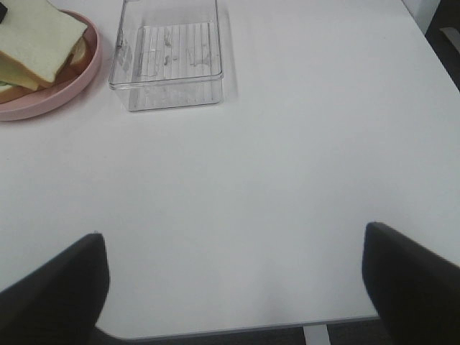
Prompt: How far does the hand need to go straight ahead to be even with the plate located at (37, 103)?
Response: 0.329 metres

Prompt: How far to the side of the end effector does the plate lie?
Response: Left by 0.221 metres

